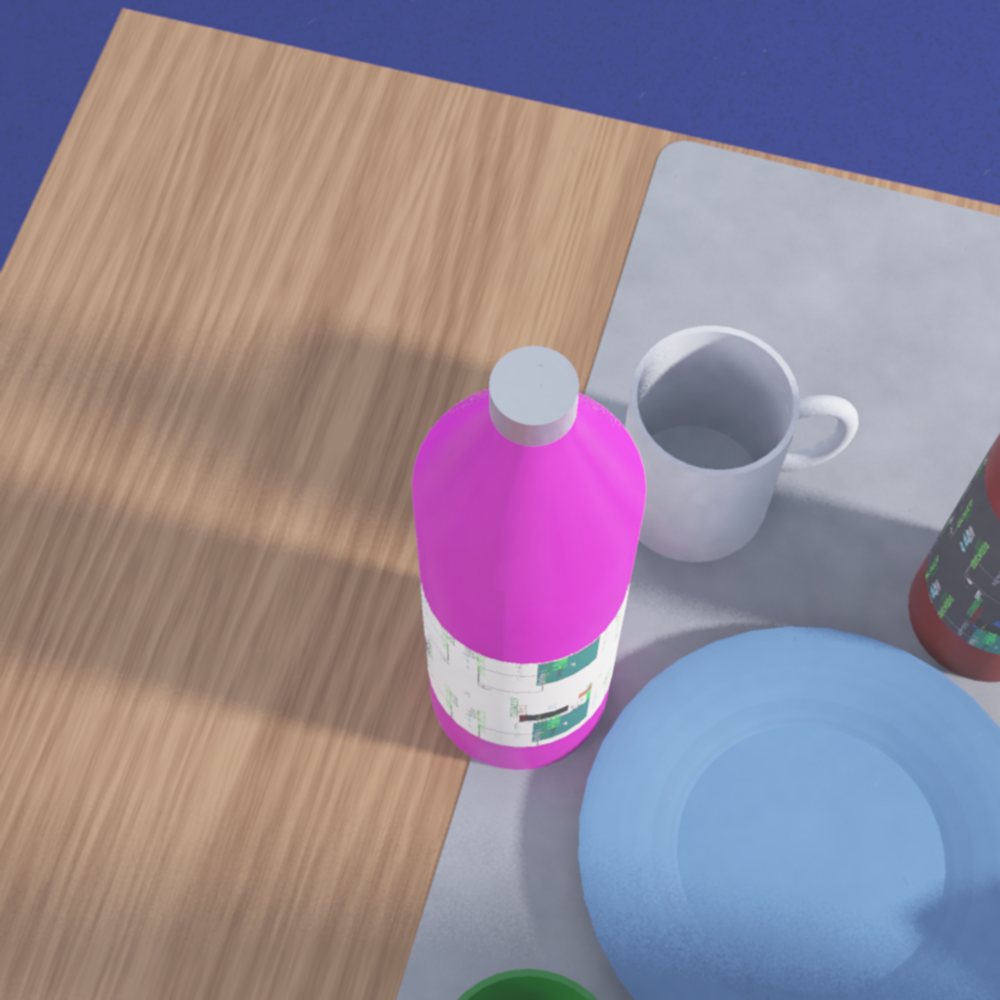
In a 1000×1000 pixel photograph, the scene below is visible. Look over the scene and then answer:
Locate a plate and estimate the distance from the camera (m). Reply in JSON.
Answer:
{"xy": [797, 827], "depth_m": 0.831}

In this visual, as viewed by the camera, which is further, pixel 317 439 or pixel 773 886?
pixel 317 439

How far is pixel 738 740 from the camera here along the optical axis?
2.783 ft

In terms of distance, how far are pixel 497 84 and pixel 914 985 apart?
1.403 meters

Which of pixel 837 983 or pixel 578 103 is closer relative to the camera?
pixel 837 983

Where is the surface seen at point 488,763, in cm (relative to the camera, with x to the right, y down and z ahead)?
(-0.6, 12.8, 84.5)

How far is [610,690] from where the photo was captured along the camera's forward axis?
0.863 meters

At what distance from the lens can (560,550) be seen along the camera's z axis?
2.047 feet

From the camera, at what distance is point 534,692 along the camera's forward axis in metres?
0.738

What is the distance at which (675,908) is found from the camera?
0.812 meters

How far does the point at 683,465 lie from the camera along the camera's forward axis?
2.628 ft

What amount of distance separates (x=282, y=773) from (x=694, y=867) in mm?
203

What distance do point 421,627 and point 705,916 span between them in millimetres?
199

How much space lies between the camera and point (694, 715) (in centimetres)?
84.6

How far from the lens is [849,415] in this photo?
0.840m

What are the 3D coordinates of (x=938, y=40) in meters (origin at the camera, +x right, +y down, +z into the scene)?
(0.511, -0.536, 2.027)

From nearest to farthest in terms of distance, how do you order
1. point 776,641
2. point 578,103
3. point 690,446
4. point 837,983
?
point 837,983, point 776,641, point 690,446, point 578,103

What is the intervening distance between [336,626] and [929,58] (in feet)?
4.601
